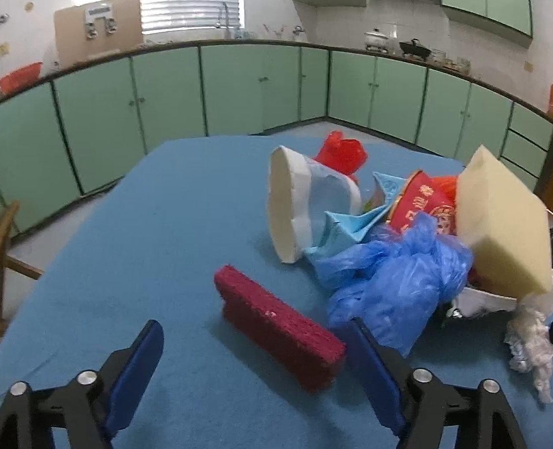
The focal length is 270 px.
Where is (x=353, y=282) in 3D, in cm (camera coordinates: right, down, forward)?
(4.6, 3.4, 15.3)

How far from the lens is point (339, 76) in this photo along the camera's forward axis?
6.985 ft

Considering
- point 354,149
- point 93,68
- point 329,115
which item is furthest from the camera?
point 329,115

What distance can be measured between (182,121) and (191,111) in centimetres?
7.8

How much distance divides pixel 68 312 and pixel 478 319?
324mm

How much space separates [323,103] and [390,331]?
2.55 metres

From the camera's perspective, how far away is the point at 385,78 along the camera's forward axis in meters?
1.84

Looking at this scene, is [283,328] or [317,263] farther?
[317,263]

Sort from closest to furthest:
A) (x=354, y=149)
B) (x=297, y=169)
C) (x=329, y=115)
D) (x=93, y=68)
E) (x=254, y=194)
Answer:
(x=297, y=169) < (x=354, y=149) < (x=254, y=194) < (x=93, y=68) < (x=329, y=115)

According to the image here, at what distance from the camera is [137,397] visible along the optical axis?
0.225 ft

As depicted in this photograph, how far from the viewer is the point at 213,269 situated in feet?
0.65

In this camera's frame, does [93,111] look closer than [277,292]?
No

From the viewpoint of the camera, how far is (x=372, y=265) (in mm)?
150

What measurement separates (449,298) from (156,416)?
169 mm

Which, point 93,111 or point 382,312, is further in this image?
point 93,111

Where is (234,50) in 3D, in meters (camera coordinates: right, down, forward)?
(-0.240, -1.118, 1.439)

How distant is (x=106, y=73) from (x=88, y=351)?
1.40m

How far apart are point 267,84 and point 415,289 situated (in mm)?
1956

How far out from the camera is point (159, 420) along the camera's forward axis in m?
0.10

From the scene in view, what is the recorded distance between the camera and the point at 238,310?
140 millimetres

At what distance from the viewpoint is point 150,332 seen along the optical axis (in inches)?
3.62

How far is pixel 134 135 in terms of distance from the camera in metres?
1.26

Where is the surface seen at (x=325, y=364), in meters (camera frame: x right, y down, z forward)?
(0.022, 0.060, 0.103)
